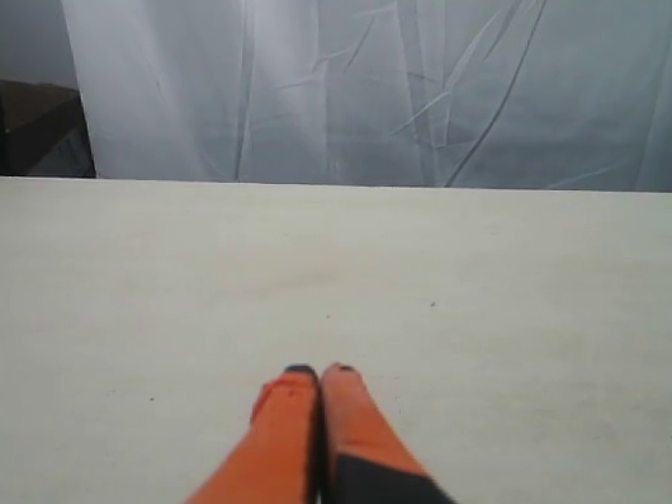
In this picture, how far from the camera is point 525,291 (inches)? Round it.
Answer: The camera is 20 inches from point 525,291.
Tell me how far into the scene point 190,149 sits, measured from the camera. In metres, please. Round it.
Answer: 0.81 metres.
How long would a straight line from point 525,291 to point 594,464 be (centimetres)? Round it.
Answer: I get 18 centimetres.
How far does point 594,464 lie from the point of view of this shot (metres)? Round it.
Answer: Looks like 0.36 metres.
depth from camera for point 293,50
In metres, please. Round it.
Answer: Depth: 0.76 metres.
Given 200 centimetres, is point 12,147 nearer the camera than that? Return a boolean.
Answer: true
